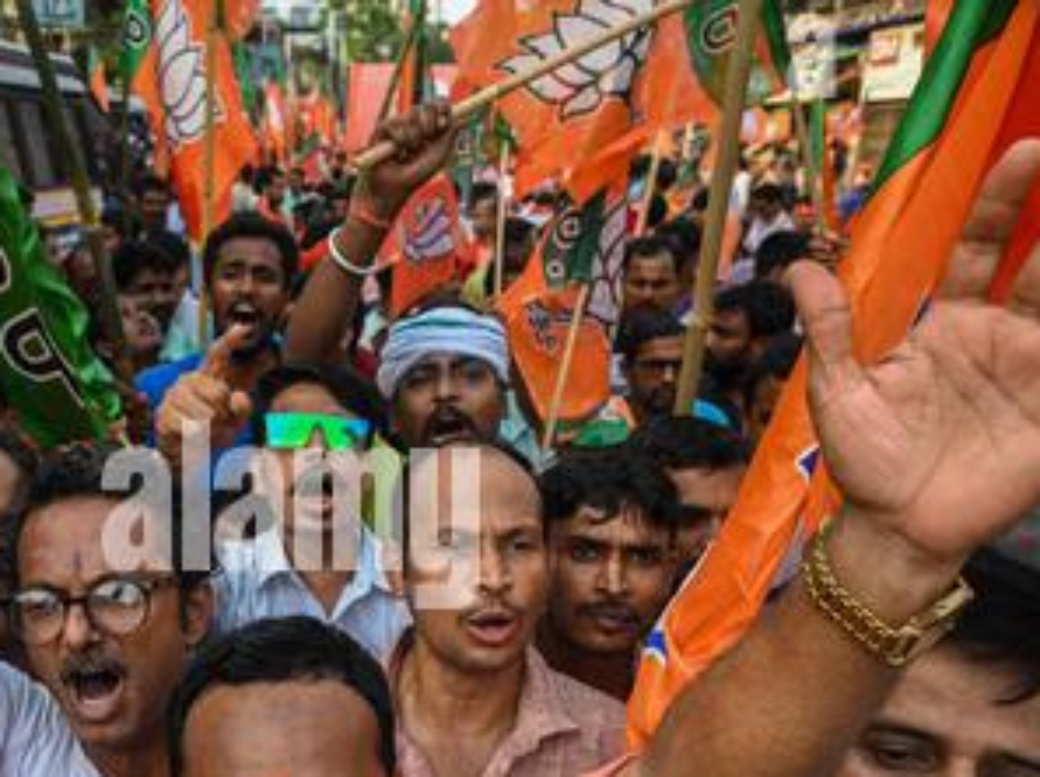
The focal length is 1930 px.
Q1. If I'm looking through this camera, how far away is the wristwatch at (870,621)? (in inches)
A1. Close to 36.1 inches.

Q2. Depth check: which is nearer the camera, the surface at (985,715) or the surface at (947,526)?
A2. The nearer one is the surface at (947,526).

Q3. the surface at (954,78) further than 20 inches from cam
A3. Yes

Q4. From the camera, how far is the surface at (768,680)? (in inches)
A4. About 37.1 inches from the camera.

